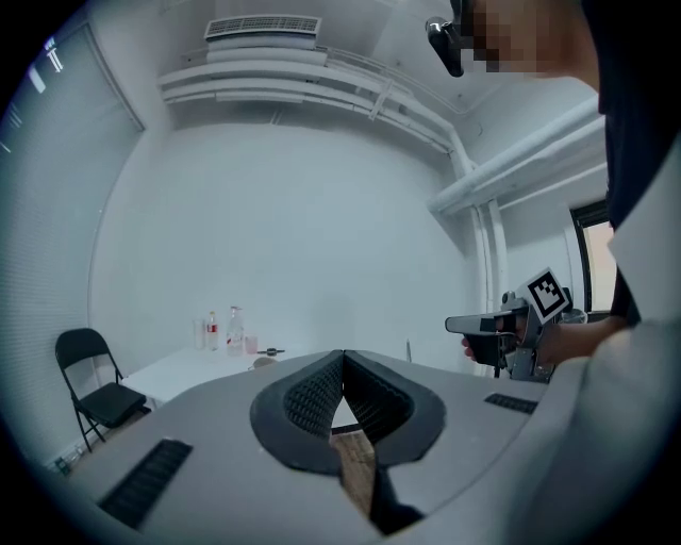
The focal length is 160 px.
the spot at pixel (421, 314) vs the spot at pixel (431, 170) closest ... the spot at pixel (421, 314)
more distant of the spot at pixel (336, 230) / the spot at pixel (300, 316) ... the spot at pixel (336, 230)
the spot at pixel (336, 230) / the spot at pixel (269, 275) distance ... 57.9 cm
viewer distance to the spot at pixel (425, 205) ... 153.0 cm
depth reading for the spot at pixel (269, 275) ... 100.3 cm
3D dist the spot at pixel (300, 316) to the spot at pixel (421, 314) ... 104.5 cm
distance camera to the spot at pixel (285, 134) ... 116.6 cm
